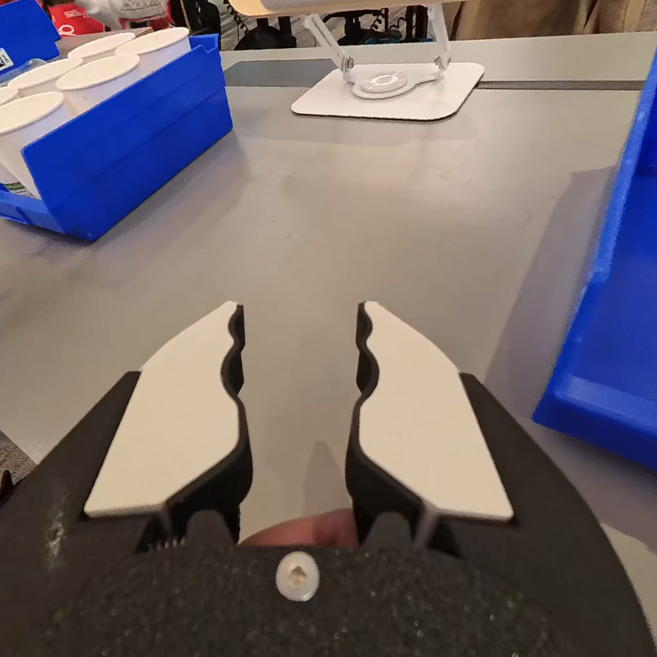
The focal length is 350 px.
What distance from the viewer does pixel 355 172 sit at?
374 millimetres

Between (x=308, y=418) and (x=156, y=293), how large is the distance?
18.2 centimetres

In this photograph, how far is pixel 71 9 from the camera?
0.979 m

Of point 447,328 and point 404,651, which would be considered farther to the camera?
point 447,328

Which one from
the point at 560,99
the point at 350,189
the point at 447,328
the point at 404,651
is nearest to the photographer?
the point at 404,651

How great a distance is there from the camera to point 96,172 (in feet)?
1.103

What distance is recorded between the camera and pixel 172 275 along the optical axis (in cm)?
30.8

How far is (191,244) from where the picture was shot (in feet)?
1.092

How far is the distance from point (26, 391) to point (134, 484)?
0.865 ft

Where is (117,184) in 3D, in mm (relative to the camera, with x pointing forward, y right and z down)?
(361, -226, -155)

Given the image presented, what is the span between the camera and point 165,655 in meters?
0.040

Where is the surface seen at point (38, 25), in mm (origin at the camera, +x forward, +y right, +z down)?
(744, -649, -677)

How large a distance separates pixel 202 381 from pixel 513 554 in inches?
2.78

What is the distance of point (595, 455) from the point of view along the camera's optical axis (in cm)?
18.1

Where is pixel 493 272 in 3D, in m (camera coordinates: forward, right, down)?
(0.264, 0.116, -0.041)

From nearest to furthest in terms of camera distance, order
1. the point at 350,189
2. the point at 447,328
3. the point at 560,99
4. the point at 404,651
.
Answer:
the point at 404,651
the point at 447,328
the point at 350,189
the point at 560,99

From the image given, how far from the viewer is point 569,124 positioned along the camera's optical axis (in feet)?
1.227

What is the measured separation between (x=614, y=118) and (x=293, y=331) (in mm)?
384

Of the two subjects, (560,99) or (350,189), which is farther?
(560,99)

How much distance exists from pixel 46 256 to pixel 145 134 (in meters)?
0.169

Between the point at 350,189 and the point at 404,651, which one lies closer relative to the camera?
the point at 404,651

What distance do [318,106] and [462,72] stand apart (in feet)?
0.635

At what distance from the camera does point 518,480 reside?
0.069 meters
